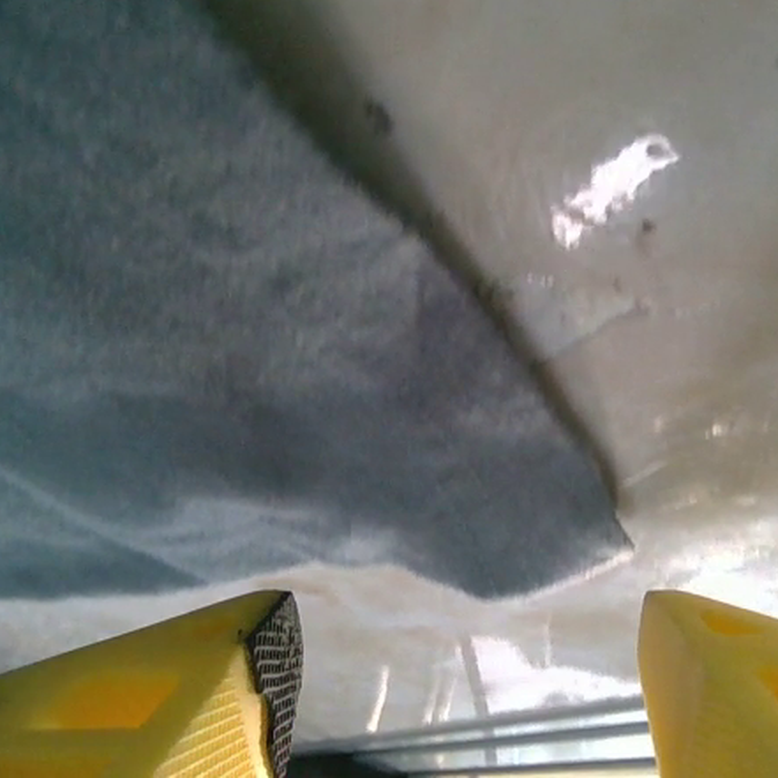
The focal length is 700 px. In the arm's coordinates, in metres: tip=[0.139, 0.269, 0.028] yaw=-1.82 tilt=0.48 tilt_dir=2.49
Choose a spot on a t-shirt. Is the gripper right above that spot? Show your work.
T-shirt: at (533, 538)
Spot straight below the gripper: (488, 519)
Error right in the picture ≈ 0.007 m
Error up in the picture ≈ -0.004 m
Picture right, in the arm's axes = (cos(yaw), sin(yaw)) = (cos(-1.82), sin(-1.82)) = (-0.247, -0.969)
Picture up, in the arm's axes = (-sin(yaw), cos(yaw)) = (0.969, -0.247)
Move = error right × picture right + error up × picture up = 0.007 × (-0.247, -0.969) + (-0.004) × (0.969, -0.247) = (-0.006, -0.006) m
Target = tip + move = (0.139, 0.269) + (-0.006, -0.006) = (0.133, 0.263) m
Length of the move = √((-0.006)² + (-0.006)²) = 0.008 m
Lined up (within 0.02 m)? 0.008 < 0.02, so yes
